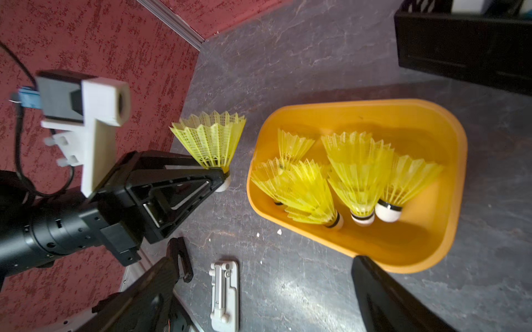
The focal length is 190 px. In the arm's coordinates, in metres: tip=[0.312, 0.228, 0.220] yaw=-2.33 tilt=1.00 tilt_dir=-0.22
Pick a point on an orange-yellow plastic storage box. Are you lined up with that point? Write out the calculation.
Orange-yellow plastic storage box: at (409, 244)
Where the gripper would land if lowered vertically: (346, 251)
Error right in the image ≈ 0.052 m
Error up in the image ≈ 0.006 m
Image right, in the arm's axes = (cos(yaw), sin(yaw)) = (cos(-2.33), sin(-2.33)) = (-0.688, -0.725)
Image up, in the arm's axes = (-sin(yaw), cos(yaw)) = (0.725, -0.688)
Move = error right × image right + error up × image up = 0.052 × (-0.688, -0.725) + 0.006 × (0.725, -0.688) = (-0.031, -0.042) m
Goal = tip + move = (0.312, 0.228) + (-0.031, -0.042) = (0.281, 0.186) m
Distance to move = √((-0.031)² + (-0.042)²) = 0.052 m
Lined up (within 0.02 m)? 0.052 ≥ 0.02, so no
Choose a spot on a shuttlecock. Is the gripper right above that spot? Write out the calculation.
Shuttlecock: at (207, 134)
Where the gripper would land if lowered vertically: (346, 251)
Error right in the image ≈ -0.068 m
Error up in the image ≈ 0.095 m
Image right, in the arm's axes = (cos(yaw), sin(yaw)) = (cos(-2.33), sin(-2.33)) = (-0.688, -0.725)
Image up, in the arm's axes = (-sin(yaw), cos(yaw)) = (0.725, -0.688)
Move = error right × image right + error up × image up = -0.068 × (-0.688, -0.725) + 0.095 × (0.725, -0.688) = (0.116, -0.016) m
Goal = tip + move = (0.312, 0.228) + (0.116, -0.016) = (0.428, 0.212) m
Distance to move = √(0.116² + (-0.016)²) = 0.117 m
Lined up (within 0.02 m)? 0.117 ≥ 0.02, so no
